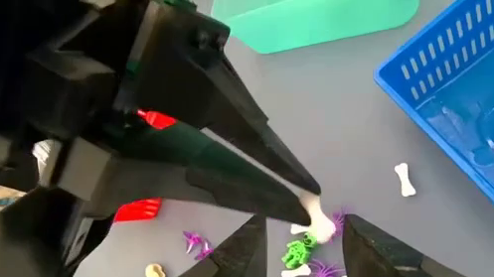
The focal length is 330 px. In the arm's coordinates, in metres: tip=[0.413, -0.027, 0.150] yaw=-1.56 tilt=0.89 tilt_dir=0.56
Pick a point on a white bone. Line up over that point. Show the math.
White bone: pixel (409, 191)
Where the gripper would land: (405, 266)
Error right in the picture: about 0.011 m
Error up in the picture: about 0.052 m
Picture right, in the arm's axes = (cos(yaw), sin(yaw)) = (cos(-1.56), sin(-1.56)) = (0.011, -1.000)
Picture up, in the arm's axes = (-sin(yaw), cos(yaw)) = (1.000, 0.011)
Move = error right * picture right + error up * picture up = 0.011 * (0.011, -1.000) + 0.052 * (1.000, 0.011) = (0.052, -0.010) m
New position = tip + move = (0.413, -0.027) + (0.052, -0.010) = (0.465, -0.037) m
Length of the move = sqrt(0.052^2 + (-0.010)^2) = 0.053 m
Lined up to begin with (within 0.02 m)? 0.053 >= 0.02, so no
